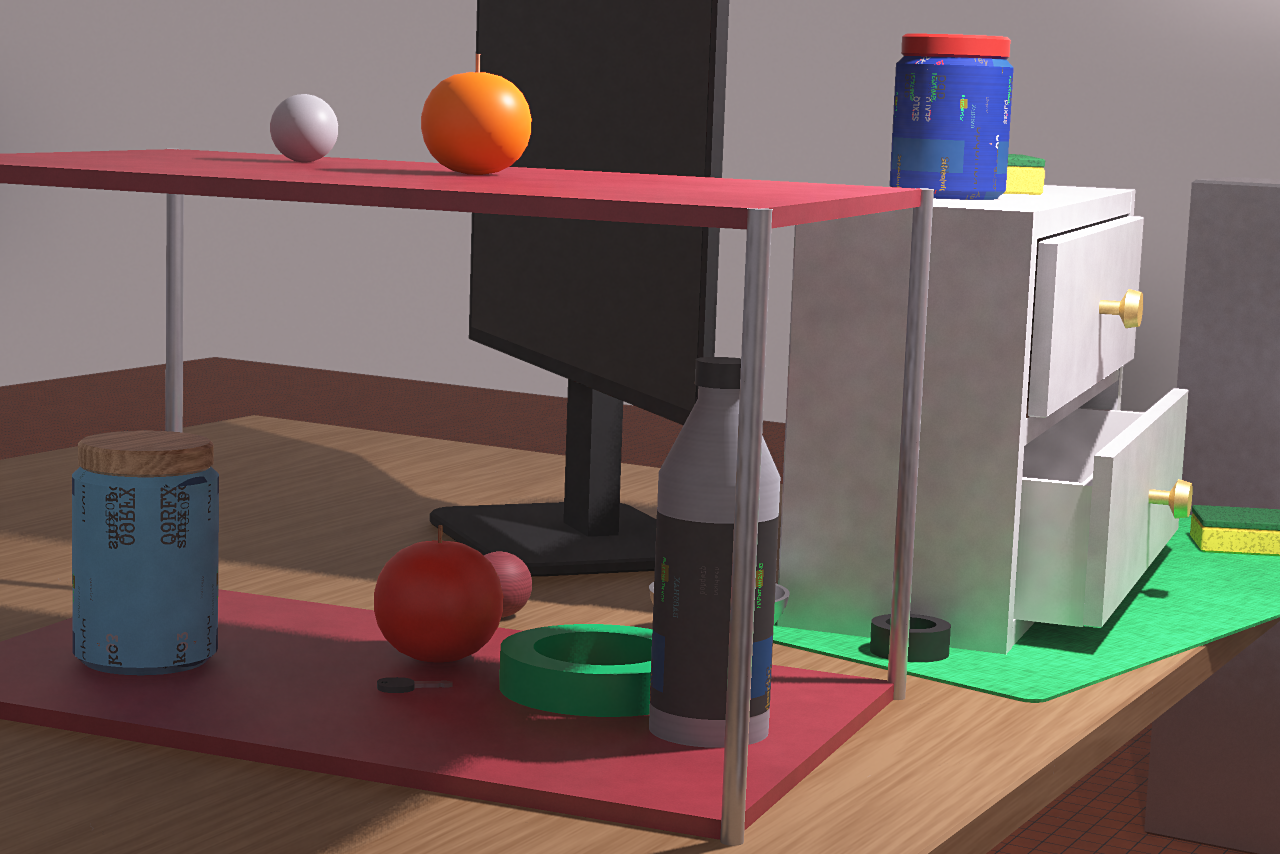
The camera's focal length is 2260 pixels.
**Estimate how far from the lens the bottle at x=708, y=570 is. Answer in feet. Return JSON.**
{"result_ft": 3.8}

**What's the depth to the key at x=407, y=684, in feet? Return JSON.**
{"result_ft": 4.2}

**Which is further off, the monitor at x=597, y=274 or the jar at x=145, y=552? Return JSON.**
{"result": "monitor"}

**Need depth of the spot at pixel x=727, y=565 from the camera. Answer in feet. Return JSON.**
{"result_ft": 3.8}

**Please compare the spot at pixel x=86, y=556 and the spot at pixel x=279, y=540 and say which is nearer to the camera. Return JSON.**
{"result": "spot at pixel x=86, y=556"}

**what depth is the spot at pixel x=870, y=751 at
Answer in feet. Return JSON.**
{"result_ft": 4.0}

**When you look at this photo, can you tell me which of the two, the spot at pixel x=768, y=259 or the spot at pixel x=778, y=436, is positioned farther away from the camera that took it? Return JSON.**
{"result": "spot at pixel x=778, y=436"}

